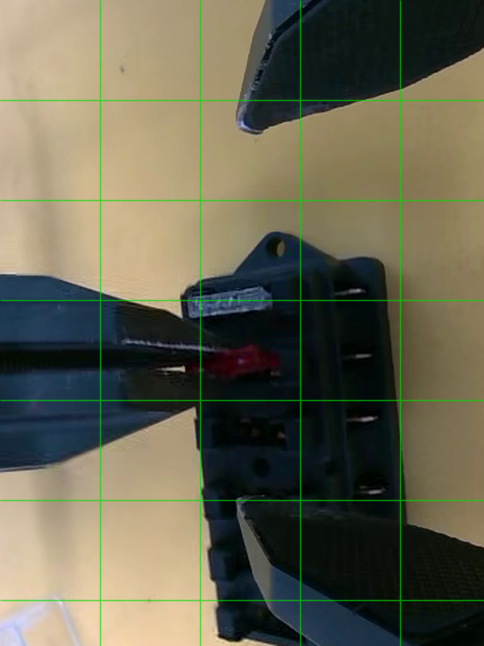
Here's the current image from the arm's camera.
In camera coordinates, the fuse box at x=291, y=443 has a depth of 11.8cm.
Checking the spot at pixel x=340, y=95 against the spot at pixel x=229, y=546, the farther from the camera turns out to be the spot at pixel x=229, y=546.
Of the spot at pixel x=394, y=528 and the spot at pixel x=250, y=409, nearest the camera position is the spot at pixel x=394, y=528.
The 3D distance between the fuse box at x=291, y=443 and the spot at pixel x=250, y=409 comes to 1.4cm.
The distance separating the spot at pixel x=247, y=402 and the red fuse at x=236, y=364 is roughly 1.8cm.
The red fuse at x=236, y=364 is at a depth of 11.1cm.
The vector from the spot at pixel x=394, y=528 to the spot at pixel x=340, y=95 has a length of 7.2cm.
